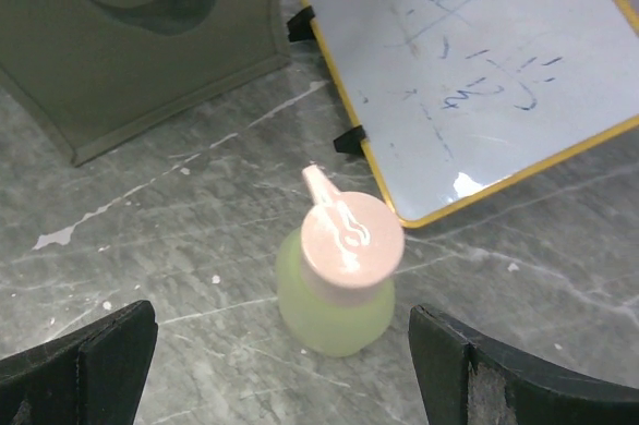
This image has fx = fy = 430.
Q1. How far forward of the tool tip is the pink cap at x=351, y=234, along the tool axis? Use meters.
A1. 0.051 meters

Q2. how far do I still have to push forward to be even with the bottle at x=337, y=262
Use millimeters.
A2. 39 millimeters

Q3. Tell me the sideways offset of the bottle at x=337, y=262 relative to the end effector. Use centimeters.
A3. right: 2.1 centimeters

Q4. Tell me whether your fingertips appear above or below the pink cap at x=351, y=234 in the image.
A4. below

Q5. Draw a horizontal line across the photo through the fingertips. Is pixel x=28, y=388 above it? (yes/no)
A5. no

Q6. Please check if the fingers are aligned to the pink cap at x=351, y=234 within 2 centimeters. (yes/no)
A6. no

